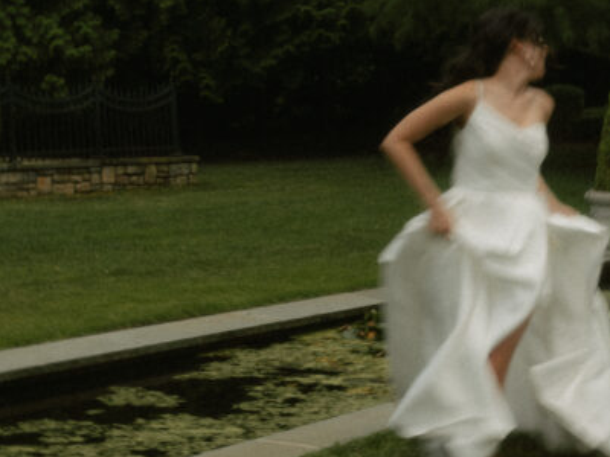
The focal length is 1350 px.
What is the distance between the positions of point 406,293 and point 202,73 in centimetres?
2543

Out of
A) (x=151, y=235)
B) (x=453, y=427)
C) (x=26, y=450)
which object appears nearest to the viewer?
(x=453, y=427)

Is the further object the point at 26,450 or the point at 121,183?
the point at 121,183

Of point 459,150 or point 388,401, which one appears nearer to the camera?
point 459,150

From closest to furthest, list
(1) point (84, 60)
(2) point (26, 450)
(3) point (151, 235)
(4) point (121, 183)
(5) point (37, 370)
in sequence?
(2) point (26, 450), (5) point (37, 370), (3) point (151, 235), (4) point (121, 183), (1) point (84, 60)

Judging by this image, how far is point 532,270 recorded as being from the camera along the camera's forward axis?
4.77 meters

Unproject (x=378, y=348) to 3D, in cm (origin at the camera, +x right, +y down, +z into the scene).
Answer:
(50, 81, 912)

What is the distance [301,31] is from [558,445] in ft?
83.3

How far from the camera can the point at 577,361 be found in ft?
16.2

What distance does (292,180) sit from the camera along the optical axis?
2416 cm

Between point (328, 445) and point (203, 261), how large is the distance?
7.14 m

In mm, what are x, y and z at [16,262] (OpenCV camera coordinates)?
(-2735, 325, 12770)

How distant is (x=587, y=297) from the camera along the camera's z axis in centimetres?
500

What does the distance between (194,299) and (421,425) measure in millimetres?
6057

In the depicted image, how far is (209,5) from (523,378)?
2512cm

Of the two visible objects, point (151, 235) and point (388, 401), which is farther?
point (151, 235)

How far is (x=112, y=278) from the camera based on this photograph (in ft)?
38.8

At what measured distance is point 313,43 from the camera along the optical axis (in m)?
30.0

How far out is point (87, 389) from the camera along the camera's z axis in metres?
7.90

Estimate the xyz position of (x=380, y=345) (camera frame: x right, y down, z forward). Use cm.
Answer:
(52, 80, 928)

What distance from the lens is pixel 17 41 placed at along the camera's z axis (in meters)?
28.1

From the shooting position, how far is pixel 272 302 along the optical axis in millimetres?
10624

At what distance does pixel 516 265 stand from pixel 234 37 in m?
25.6
